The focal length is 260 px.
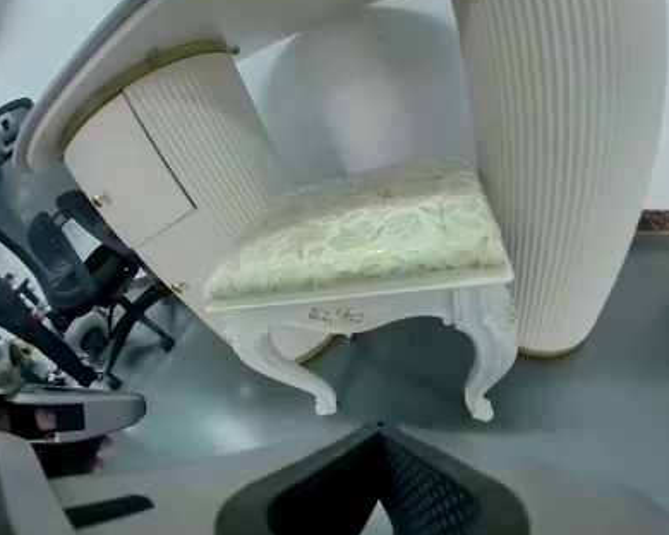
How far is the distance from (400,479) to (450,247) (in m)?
0.163

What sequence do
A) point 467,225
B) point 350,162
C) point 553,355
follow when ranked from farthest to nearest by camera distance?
point 350,162
point 553,355
point 467,225

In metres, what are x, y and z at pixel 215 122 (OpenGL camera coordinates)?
(-0.238, 0.285, -0.475)

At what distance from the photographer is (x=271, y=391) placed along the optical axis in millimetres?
655

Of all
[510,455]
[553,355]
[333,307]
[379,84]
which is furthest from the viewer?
[379,84]

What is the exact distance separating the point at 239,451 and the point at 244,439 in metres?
0.033

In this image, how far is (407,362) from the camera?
0.558 metres

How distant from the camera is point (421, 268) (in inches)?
7.80

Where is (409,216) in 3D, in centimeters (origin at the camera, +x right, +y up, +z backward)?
(6.6, 4.7, -22.7)

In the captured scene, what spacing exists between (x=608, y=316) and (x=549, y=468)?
1.318ft

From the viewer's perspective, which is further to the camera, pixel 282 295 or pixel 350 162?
pixel 350 162

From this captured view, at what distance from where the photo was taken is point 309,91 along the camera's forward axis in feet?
2.653

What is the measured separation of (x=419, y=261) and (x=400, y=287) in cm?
2.7

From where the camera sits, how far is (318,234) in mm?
263

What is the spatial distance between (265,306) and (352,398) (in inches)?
15.07

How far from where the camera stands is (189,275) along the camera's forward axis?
1.728ft

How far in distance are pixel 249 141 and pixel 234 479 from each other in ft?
2.496

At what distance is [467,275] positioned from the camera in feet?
0.604

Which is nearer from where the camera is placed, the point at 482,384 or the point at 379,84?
the point at 482,384

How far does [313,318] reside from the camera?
28.8 centimetres

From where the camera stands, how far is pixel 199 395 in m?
0.754

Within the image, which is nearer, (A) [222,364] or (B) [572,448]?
(B) [572,448]

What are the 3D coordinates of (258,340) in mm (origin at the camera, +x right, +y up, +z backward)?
(-114, -104, -369)
